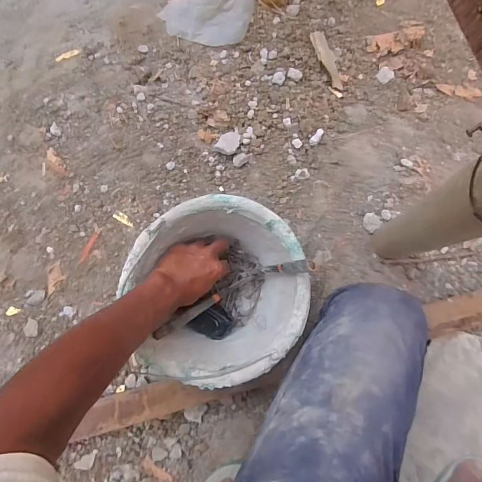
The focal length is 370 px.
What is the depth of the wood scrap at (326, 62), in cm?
70.9
